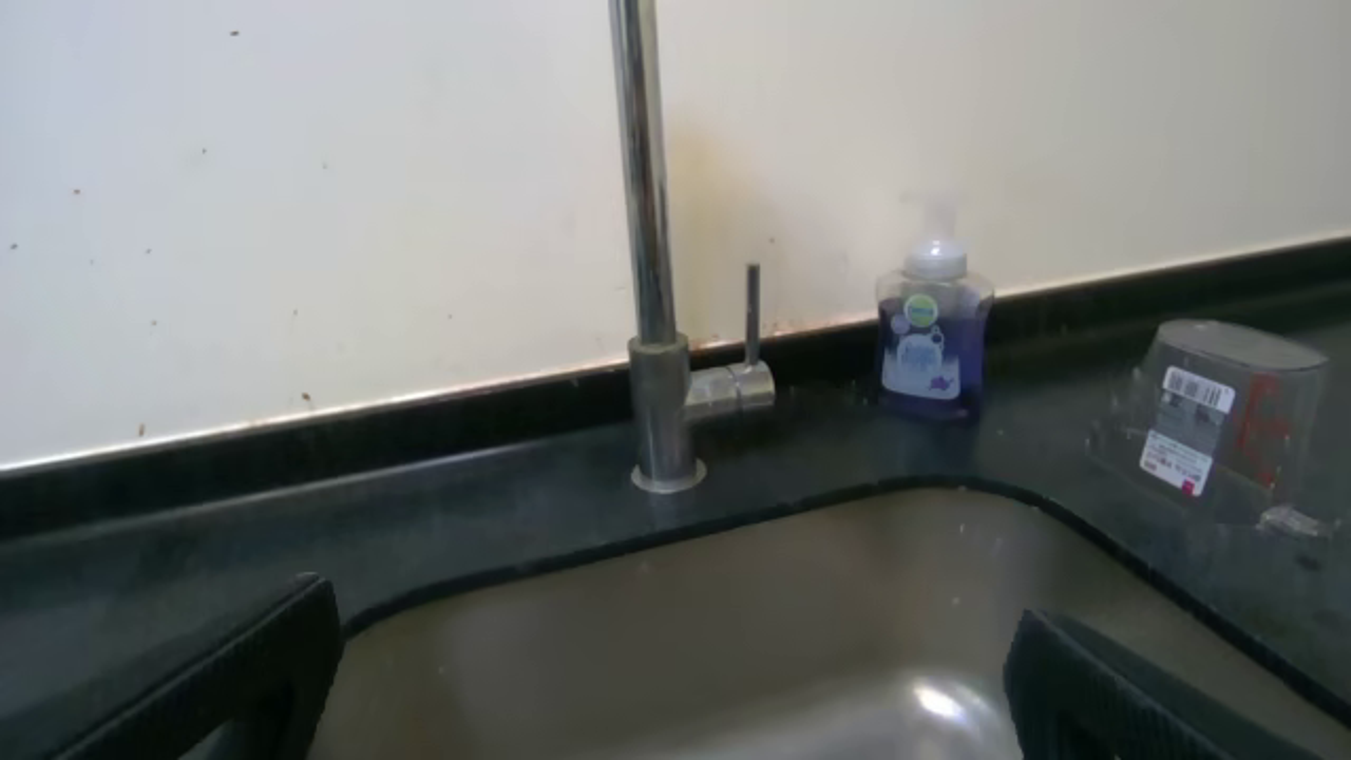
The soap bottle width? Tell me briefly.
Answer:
7.4 cm, roughly.
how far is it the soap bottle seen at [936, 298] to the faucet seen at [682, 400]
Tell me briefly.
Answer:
Best guess: 20.2 cm.
